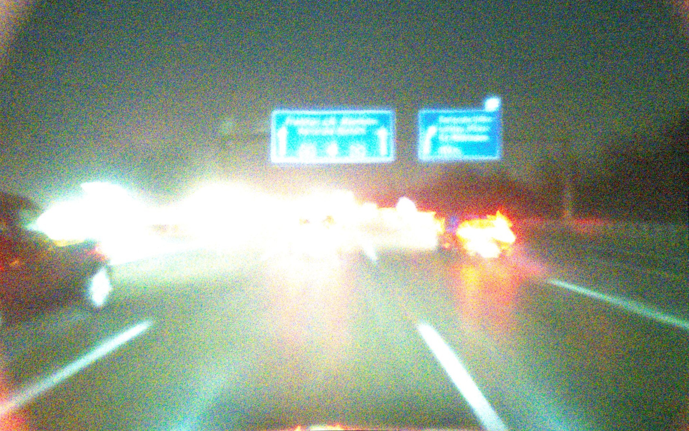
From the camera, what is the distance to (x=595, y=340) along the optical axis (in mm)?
7112

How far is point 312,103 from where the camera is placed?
43.6 metres

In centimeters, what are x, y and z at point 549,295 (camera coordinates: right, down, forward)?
(386, 154, 1122)

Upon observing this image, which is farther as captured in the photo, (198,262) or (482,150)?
(482,150)

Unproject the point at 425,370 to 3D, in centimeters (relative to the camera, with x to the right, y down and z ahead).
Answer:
(74, 150, 573)

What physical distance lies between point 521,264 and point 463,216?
27.5 metres

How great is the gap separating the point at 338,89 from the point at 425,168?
339 inches

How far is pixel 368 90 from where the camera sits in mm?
43438

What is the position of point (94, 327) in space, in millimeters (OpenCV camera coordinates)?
(-3373, 1447, 7636)

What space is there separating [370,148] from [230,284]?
32.7 metres

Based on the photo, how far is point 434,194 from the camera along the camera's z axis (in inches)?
1739

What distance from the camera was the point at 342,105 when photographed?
43.7 meters

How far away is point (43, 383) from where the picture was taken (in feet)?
16.5

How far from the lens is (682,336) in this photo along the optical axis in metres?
7.41

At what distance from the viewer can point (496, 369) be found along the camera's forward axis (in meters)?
5.87

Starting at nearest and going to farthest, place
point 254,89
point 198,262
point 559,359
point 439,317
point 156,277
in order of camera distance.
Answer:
1. point 559,359
2. point 439,317
3. point 156,277
4. point 198,262
5. point 254,89

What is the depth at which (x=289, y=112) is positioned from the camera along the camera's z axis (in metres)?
43.8

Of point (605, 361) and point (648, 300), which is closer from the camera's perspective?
point (605, 361)

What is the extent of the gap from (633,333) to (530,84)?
38.2 m

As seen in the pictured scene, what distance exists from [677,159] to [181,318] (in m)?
37.2

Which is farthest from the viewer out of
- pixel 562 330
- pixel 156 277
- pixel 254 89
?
pixel 254 89

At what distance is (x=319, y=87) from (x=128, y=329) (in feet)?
123

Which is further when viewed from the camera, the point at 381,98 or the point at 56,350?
the point at 381,98
